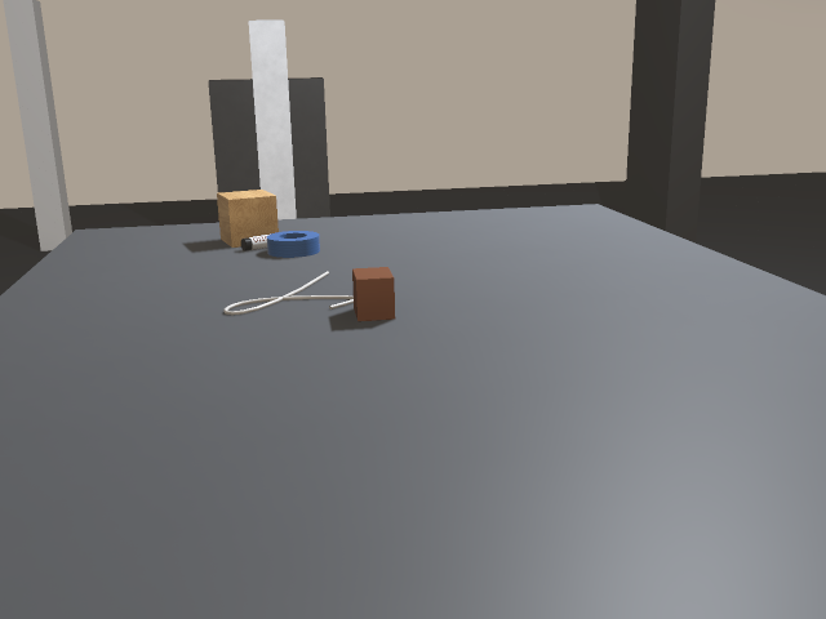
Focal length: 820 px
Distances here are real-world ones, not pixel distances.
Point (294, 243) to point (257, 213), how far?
4 inches

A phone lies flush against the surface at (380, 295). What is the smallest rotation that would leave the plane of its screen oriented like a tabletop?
90°

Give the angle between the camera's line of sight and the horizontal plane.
17°

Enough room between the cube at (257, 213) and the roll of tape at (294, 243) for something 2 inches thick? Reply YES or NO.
NO

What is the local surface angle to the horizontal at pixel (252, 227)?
90°

